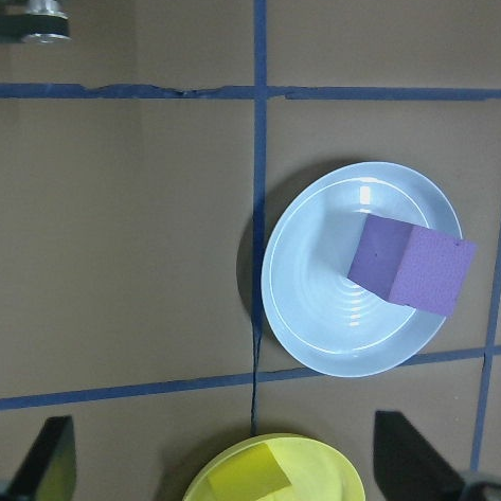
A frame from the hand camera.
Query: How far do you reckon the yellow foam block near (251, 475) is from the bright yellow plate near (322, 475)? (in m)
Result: 0.093
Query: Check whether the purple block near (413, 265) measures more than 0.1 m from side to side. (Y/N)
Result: N
